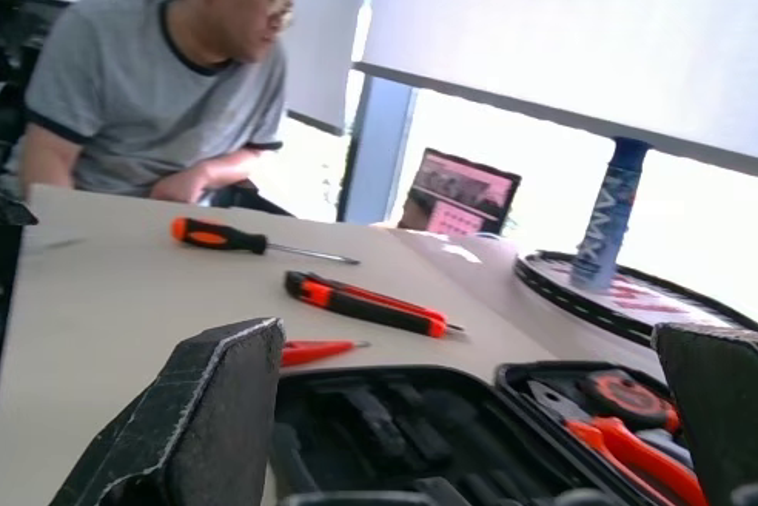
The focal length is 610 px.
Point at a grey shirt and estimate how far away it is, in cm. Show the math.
Pixel: (160, 84)
Edge pixels: (28, 90), (284, 99)
Size in pixels = sqrt((284 - 28)**2 + (99 - 90)**2) = 256 px
Real size ~ 50.2 cm
Depth = focal length * real size / size in pixels = 610 * 50.2 / 256 = 119.6 cm
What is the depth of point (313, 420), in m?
0.296
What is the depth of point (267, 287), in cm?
48.7
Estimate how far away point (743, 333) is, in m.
0.085
